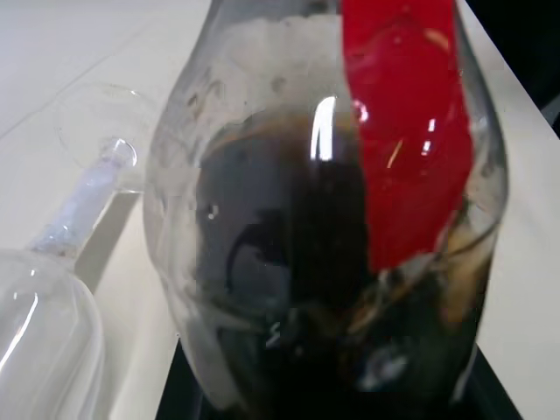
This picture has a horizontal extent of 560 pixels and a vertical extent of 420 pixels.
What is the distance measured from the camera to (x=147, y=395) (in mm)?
144

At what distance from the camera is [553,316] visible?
0.158 meters

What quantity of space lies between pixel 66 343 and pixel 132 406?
4.5 centimetres

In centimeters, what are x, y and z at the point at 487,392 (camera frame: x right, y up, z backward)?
(3.9, -3.4, -6.5)

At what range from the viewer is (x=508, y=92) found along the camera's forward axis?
0.248 m

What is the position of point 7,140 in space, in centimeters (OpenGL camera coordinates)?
(-22.3, 5.8, -27.8)

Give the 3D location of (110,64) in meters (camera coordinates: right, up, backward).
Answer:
(-0.190, 0.165, -0.383)

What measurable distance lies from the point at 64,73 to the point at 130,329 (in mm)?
335

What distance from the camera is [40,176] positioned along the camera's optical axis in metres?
0.243

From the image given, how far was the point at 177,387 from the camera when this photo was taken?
0.212 feet

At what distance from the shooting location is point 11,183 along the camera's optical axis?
9.41 inches

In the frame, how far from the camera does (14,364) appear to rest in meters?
0.152

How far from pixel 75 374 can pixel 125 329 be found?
0.085 feet

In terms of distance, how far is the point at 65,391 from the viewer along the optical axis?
145 mm

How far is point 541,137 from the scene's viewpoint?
23.7cm

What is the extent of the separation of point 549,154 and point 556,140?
0.020 m

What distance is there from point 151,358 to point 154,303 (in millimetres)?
27

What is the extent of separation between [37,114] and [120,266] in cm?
21.4
